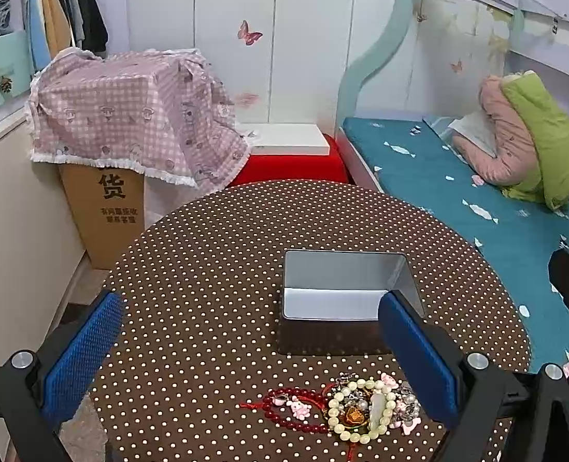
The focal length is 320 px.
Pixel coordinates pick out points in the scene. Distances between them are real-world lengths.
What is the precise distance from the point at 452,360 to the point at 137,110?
3.301ft

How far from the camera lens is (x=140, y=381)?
27.6cm

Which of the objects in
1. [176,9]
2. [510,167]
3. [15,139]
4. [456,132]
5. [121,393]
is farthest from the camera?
[456,132]

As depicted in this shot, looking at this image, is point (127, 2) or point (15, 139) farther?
point (127, 2)

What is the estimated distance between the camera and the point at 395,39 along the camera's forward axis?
1.401m

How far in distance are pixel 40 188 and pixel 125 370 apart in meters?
0.942

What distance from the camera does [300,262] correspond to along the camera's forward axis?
362 millimetres

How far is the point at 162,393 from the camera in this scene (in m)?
0.271

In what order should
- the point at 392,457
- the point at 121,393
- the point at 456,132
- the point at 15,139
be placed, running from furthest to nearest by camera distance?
the point at 456,132, the point at 15,139, the point at 121,393, the point at 392,457

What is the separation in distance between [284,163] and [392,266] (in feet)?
3.756

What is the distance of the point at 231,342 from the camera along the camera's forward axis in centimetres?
33.0

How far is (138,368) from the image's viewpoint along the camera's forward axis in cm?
28.7

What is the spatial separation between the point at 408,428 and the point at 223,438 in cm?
17.6

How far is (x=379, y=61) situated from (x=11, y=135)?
170.6cm

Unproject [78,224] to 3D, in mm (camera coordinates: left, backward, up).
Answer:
(852, -1123, 14)

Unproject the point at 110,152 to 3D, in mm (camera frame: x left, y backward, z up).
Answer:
(586, -933, 261)

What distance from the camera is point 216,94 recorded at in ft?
4.225

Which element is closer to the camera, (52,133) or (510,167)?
(52,133)

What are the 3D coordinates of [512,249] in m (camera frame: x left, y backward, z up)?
(-0.807, -0.910, -0.083)

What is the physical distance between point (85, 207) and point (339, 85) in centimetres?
139.2

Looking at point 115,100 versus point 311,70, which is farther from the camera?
point 311,70

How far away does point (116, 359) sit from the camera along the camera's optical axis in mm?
290

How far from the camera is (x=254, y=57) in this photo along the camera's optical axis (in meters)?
1.440
